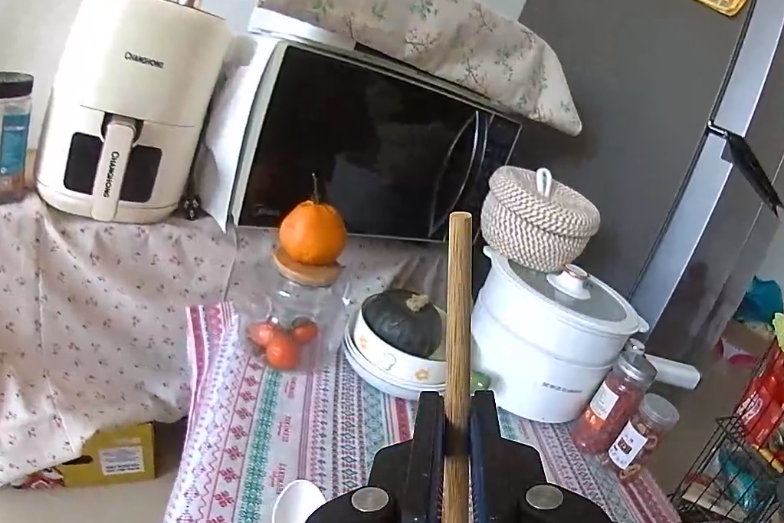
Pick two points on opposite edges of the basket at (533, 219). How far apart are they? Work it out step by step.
True size ≈ 16.2 cm
Edges: (489, 187), (582, 251)
Size in the image = √((582 - 489)² + (251 - 187)²) = 113 px
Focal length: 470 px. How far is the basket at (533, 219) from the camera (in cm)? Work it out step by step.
Depth = focal length × true size / size in the image = 470 × 16.2 / 113 = 67.4 cm
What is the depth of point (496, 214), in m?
0.657
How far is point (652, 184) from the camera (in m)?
0.825
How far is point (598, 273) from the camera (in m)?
0.909
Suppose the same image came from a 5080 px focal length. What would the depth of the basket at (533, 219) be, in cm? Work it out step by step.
Depth = focal length × true size / size in the image = 5080 × 16.2 / 113 = 728.3 cm
